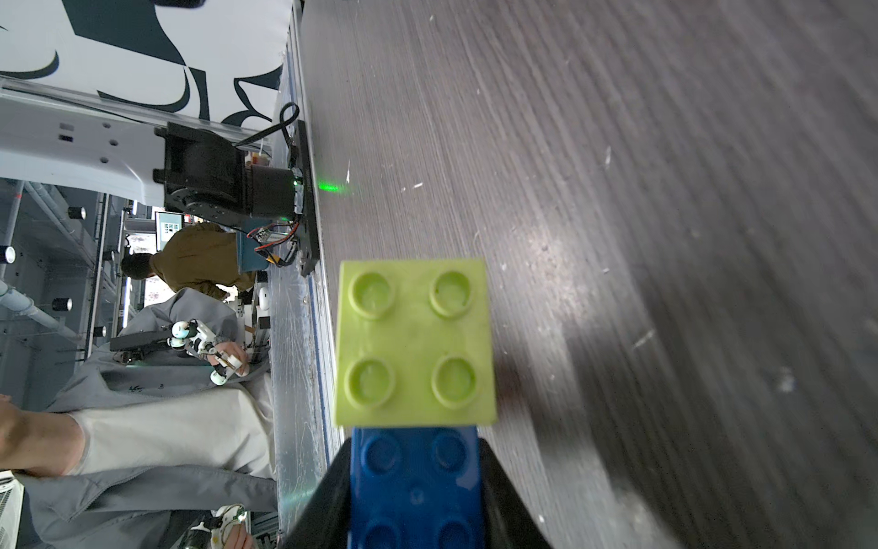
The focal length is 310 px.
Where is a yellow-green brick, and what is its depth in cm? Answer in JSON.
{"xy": [413, 334], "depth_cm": 7.2}
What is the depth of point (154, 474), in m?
0.676
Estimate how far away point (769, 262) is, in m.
0.063
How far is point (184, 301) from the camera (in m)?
0.821
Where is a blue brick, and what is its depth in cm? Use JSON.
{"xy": [416, 481], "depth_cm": 7.0}
